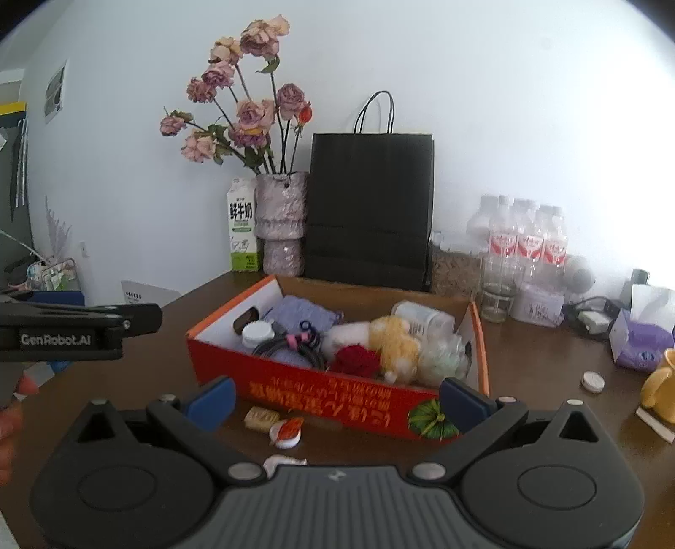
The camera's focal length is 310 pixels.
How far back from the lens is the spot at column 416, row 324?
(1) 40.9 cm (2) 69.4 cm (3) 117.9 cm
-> 1
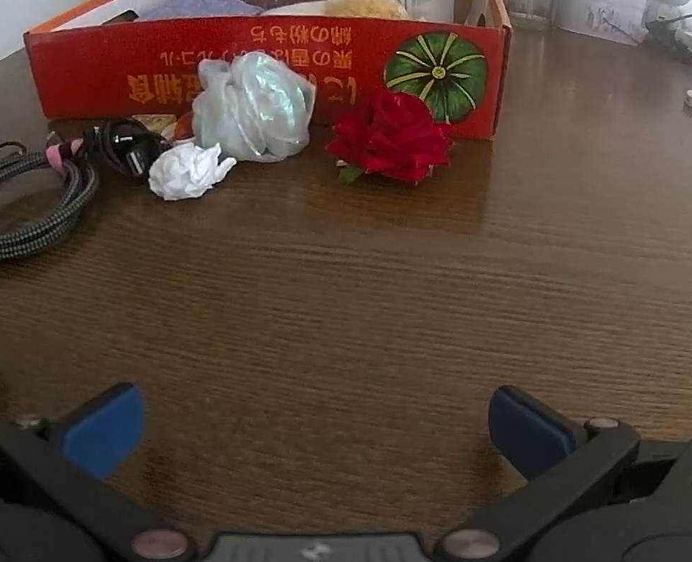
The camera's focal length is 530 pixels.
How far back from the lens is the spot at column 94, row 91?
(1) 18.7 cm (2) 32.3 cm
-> 2
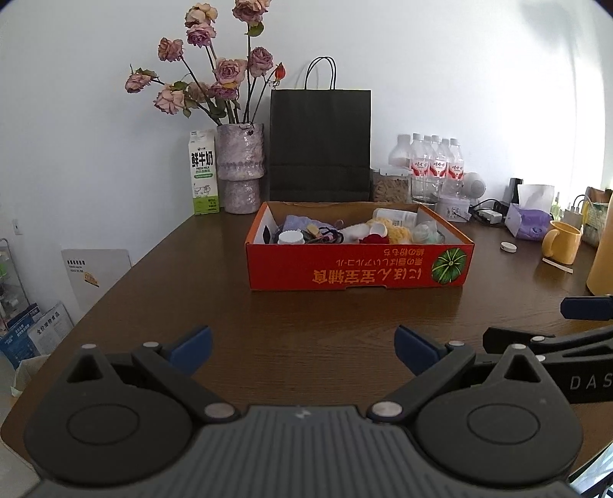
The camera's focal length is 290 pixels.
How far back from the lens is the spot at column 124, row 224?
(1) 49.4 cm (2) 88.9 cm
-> 2
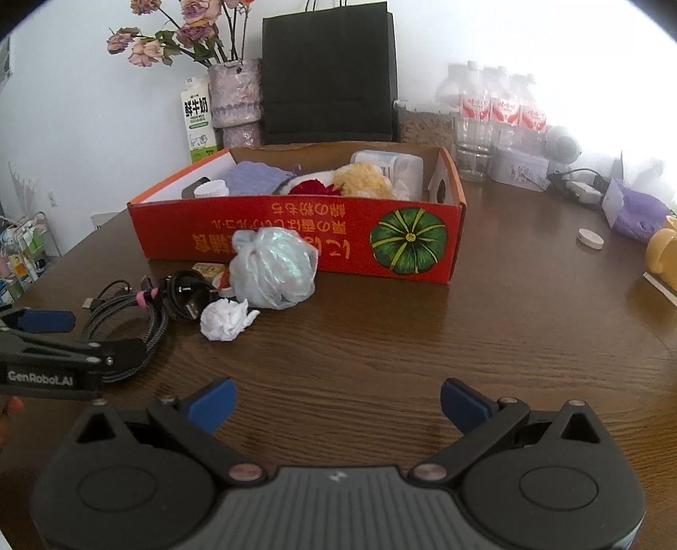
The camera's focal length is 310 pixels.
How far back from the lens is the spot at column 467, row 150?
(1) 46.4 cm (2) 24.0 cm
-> 1
